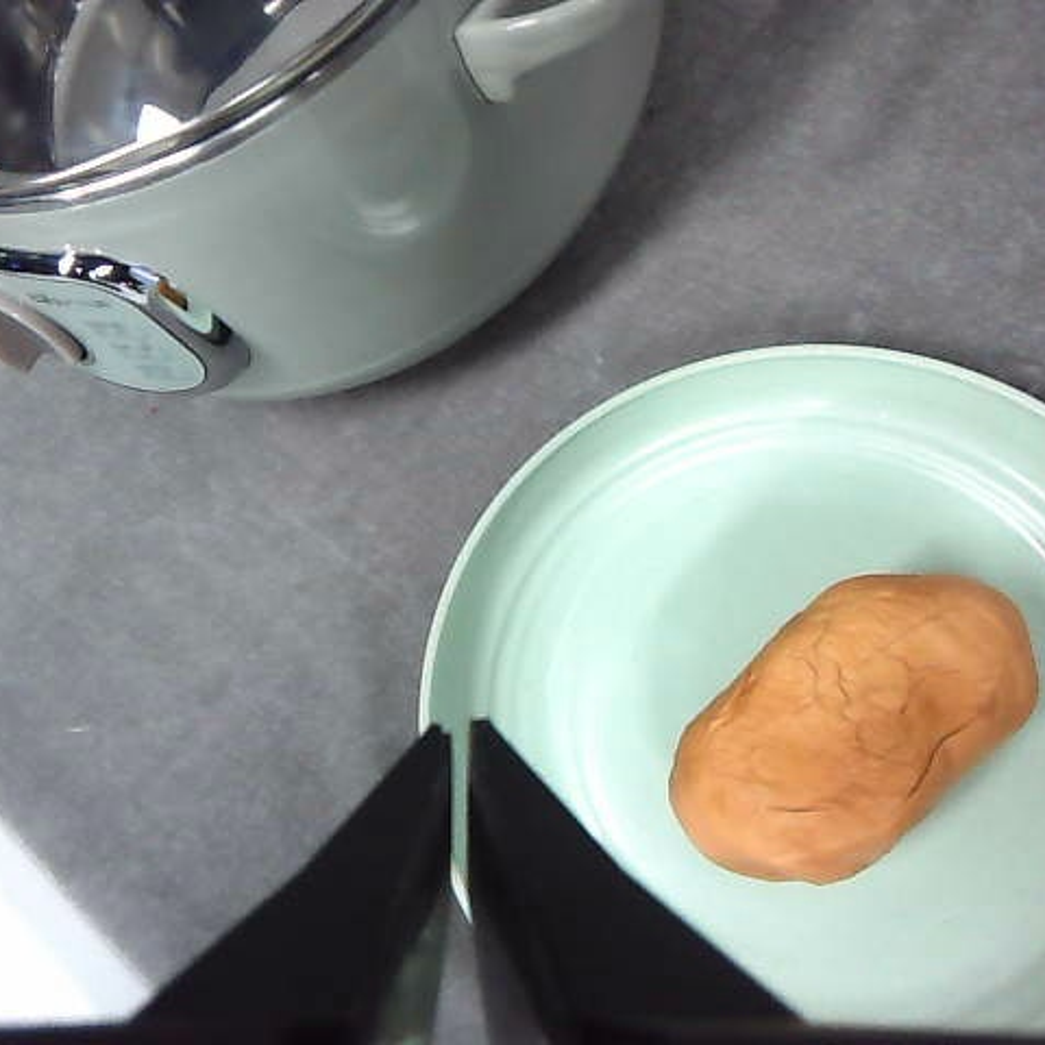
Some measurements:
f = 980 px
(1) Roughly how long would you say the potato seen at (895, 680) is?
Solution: approx. 8.8 cm
